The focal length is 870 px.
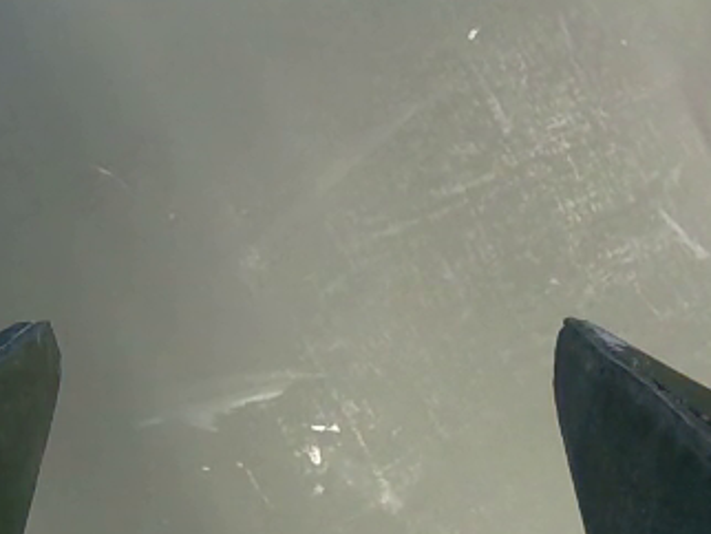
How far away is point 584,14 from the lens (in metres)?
0.33

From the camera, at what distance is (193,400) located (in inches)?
12.22

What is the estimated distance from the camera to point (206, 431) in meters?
0.31

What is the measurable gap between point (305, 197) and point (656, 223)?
138mm

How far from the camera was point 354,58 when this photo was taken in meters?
0.32

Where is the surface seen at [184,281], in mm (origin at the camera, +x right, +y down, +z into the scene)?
(-62, 5, 307)

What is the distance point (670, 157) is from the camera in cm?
34.1

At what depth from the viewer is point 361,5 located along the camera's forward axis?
1.029 feet

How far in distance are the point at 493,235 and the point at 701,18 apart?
0.390ft

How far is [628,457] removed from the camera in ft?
0.39

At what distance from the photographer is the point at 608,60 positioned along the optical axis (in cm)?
33.4

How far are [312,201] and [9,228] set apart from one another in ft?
0.35

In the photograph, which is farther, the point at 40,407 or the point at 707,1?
the point at 707,1

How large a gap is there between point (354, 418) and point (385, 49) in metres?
0.14

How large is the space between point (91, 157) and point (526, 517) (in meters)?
0.21

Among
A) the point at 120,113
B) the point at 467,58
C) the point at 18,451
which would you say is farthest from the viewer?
the point at 467,58

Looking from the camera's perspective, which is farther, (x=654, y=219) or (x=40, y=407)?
(x=654, y=219)

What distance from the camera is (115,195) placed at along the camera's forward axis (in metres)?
0.30

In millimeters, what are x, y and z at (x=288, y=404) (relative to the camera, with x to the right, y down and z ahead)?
(-25, 50, 317)

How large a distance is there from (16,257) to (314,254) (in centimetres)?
10.6

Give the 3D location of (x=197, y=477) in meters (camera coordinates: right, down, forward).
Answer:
(-0.058, 0.076, 0.312)

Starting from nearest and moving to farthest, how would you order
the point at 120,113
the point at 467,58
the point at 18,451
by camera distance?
the point at 18,451, the point at 120,113, the point at 467,58

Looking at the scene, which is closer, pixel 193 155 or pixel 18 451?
pixel 18 451
